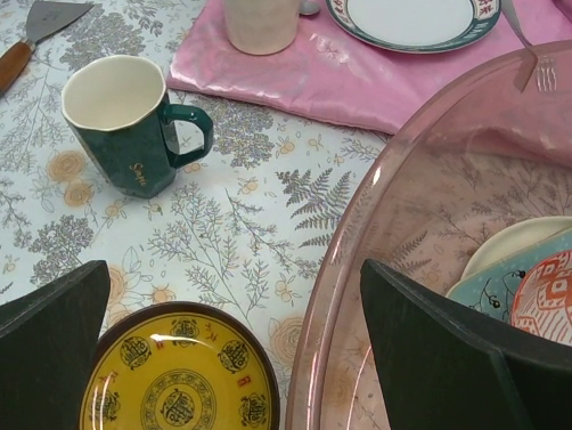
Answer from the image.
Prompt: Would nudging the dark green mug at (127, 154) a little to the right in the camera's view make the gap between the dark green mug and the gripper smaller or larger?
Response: smaller

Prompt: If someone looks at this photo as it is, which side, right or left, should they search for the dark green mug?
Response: left

